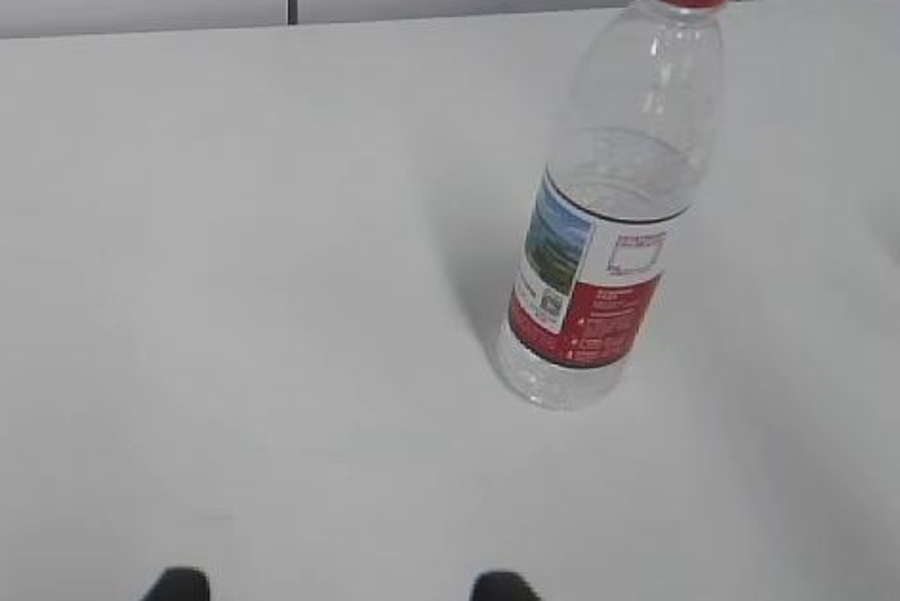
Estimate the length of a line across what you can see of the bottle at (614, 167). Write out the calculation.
True size ≈ 6.0 cm
Opposite edges: (549, 143), (695, 198)
Size in pixels = sqrt((695 - 549)^2 + (198 - 143)^2) = 156 px
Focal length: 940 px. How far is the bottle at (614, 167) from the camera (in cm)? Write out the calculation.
Distance = focal length * true size / size in pixels = 940 * 6.0 / 156 = 36.2 cm
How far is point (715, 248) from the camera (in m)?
0.546
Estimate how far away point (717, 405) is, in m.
0.464
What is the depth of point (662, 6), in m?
0.331
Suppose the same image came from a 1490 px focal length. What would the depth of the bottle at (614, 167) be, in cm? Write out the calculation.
Distance = focal length * true size / size in pixels = 1490 * 6.0 / 156 = 57.3 cm
